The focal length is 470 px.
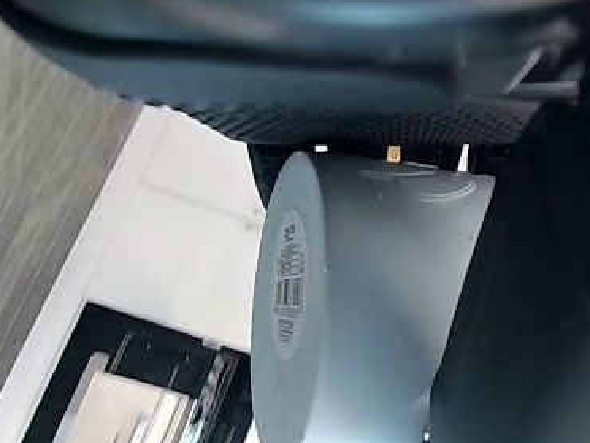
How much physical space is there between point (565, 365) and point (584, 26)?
0.030m

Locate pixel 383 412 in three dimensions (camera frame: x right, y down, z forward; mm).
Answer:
(14, 30, 70)

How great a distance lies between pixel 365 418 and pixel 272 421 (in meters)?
0.025

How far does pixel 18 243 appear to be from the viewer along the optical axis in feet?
4.642

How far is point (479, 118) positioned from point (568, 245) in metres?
0.036

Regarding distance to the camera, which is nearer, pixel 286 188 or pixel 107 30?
pixel 107 30

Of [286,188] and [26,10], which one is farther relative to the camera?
[286,188]

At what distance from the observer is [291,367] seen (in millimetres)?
84

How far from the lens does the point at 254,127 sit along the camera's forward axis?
95 millimetres

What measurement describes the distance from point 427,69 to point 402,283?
3.7cm

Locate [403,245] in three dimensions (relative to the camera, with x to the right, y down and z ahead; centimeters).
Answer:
(1.8, 0.4, 7.6)

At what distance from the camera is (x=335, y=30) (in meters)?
0.044

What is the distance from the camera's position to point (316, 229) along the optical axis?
8.1cm

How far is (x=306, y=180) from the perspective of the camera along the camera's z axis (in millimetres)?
89

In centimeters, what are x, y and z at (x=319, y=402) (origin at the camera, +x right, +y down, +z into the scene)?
(0.4, 2.8, 7.1)

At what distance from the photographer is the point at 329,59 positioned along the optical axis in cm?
4.7

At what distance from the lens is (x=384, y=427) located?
7.0 centimetres

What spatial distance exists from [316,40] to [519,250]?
0.028m

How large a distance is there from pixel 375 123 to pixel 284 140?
0.029 m

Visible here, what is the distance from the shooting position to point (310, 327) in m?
0.077
